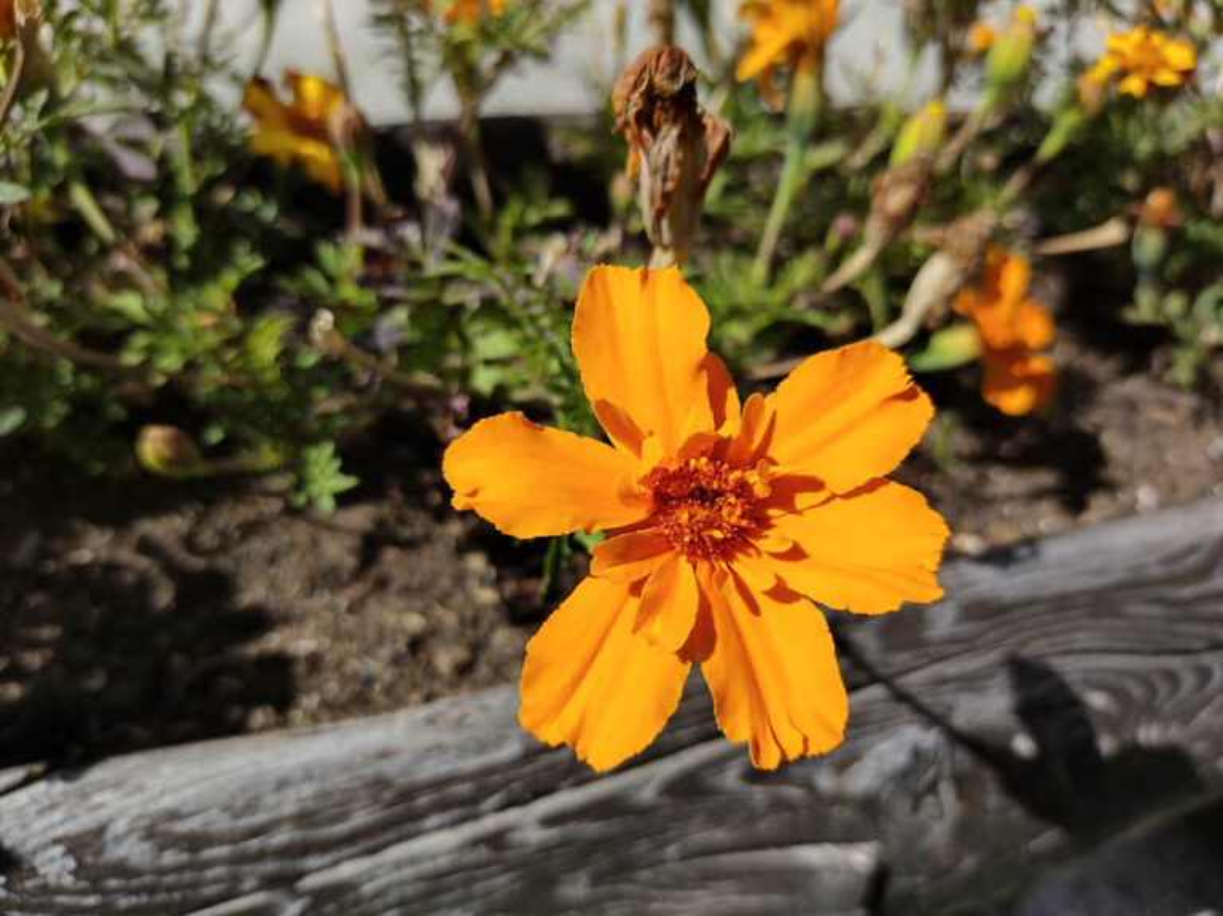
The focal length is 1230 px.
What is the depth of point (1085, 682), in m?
0.200
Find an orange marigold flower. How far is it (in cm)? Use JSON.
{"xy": [706, 526], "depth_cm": 13.2}
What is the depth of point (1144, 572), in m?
0.203
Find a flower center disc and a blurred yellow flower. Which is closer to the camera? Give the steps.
Flower center disc: pixel (706, 507), depth ≈ 13.3 cm
Blurred yellow flower: pixel (1010, 335), depth ≈ 20.4 cm
Comparison: 13.3 < 20.4
Answer: flower center disc
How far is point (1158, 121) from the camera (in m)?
0.235
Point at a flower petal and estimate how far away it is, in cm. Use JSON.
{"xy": [539, 478], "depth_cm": 12.5}
